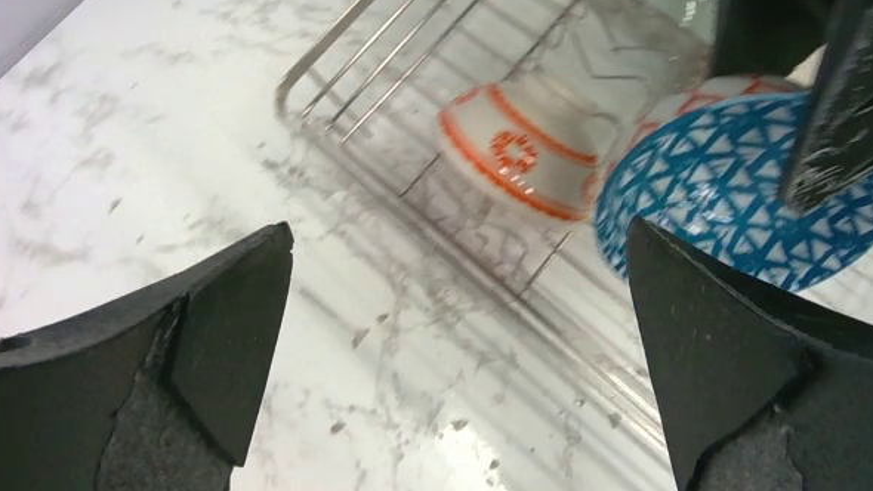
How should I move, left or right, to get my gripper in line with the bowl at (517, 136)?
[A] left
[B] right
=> [B]
